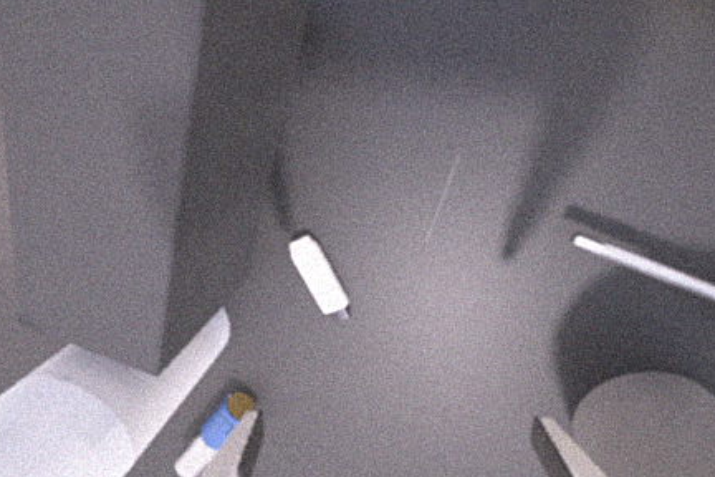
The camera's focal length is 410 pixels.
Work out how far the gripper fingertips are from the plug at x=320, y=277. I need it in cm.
I estimate 7.5 centimeters.
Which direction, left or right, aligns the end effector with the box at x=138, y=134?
Pretty sure it's left.
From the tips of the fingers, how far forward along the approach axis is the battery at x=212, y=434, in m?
Roughly 0.071 meters ahead of the tips.
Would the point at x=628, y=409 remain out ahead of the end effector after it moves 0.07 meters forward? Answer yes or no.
No
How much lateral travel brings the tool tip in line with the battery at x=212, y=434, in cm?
That's 9.0 centimeters to the left.
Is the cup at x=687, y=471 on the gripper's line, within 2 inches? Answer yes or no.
No
